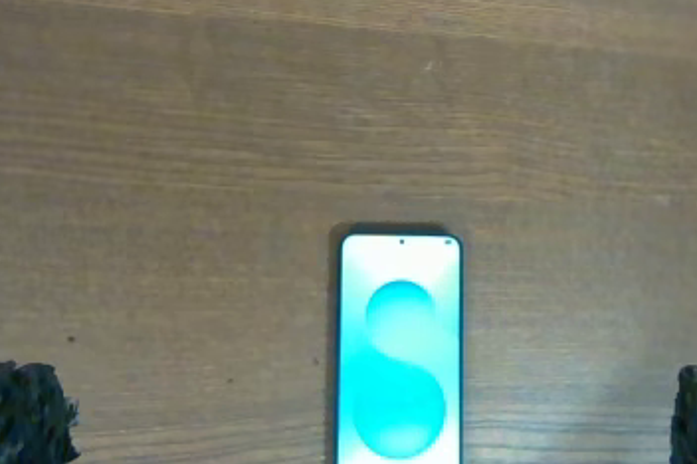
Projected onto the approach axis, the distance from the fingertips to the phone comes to 224 mm.
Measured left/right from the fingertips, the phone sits 12 mm right.
